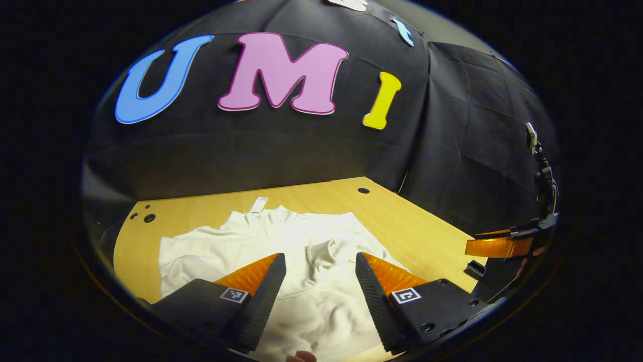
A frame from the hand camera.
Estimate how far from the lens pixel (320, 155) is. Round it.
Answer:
~23 inches
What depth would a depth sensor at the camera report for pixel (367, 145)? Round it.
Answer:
~26 inches
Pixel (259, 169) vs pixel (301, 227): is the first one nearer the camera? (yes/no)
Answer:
no
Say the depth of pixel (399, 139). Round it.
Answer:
~28 inches
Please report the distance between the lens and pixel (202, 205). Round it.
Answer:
~17 inches
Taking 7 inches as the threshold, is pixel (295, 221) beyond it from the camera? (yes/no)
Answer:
yes
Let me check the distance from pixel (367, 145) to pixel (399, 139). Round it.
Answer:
~8 inches
